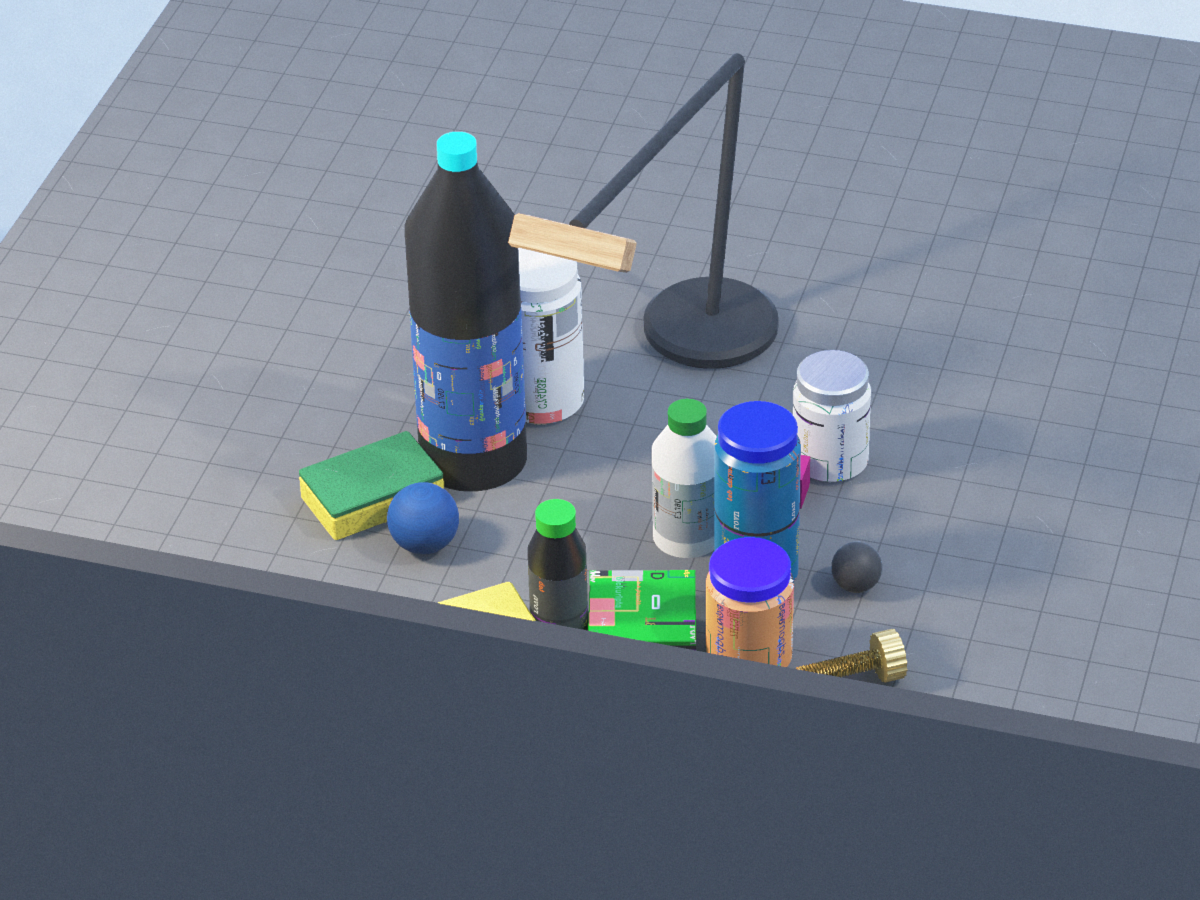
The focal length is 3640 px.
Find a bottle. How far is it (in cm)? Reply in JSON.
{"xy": [558, 567], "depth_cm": 273.7}
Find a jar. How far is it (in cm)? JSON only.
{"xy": [551, 337], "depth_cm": 293.9}
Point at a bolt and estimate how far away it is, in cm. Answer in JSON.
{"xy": [876, 658], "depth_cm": 274.4}
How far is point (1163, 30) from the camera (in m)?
4.760
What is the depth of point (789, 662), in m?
2.767
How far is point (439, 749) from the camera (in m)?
2.232
